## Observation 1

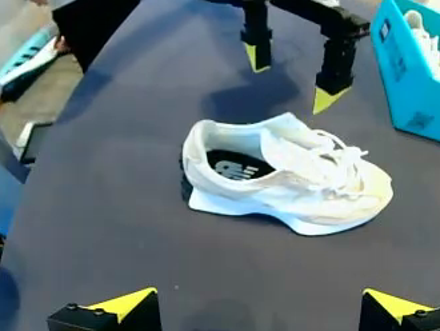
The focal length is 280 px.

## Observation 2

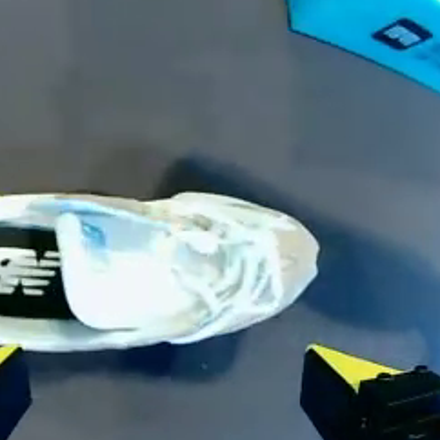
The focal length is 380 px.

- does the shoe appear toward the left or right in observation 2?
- left
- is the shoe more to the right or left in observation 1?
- right
